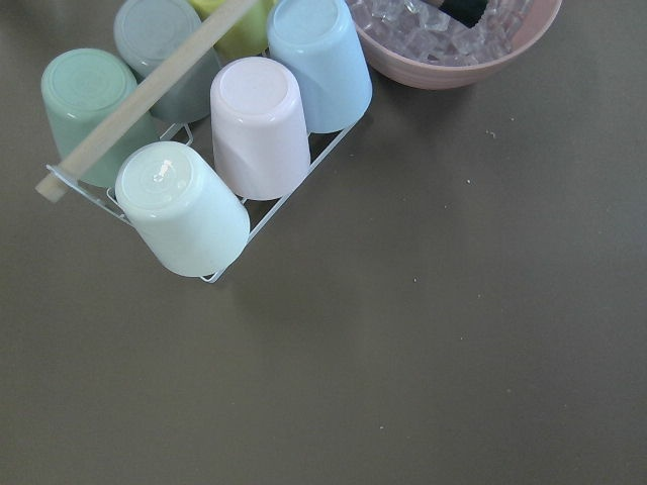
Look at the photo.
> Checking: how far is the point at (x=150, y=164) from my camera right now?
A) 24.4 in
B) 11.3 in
B
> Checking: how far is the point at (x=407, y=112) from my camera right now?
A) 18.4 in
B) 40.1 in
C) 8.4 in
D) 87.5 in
A
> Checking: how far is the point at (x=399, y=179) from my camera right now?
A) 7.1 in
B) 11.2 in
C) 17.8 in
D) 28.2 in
C
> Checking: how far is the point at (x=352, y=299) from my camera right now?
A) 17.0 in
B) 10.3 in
A
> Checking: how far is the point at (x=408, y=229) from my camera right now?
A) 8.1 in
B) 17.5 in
B
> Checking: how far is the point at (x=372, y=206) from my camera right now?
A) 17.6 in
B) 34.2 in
A
